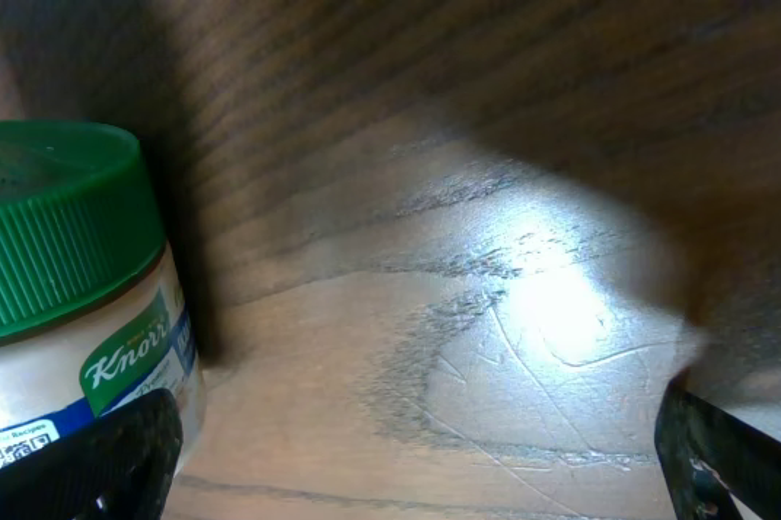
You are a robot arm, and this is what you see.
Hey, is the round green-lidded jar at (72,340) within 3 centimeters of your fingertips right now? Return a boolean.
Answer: false
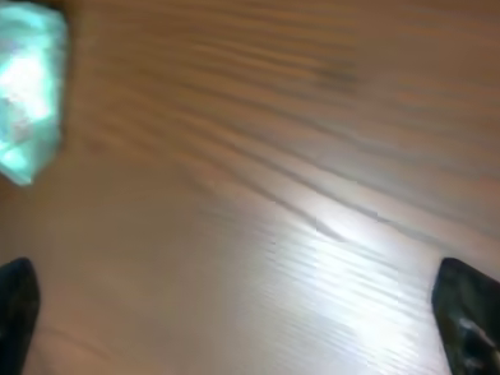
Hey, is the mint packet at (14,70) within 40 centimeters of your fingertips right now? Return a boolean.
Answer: true
